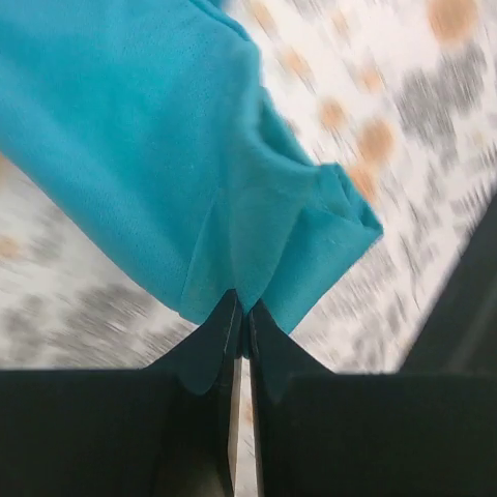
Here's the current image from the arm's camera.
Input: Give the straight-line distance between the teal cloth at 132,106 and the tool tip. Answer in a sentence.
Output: The gap between the jaw tips and the teal cloth at 132,106 is about 11.8 cm.
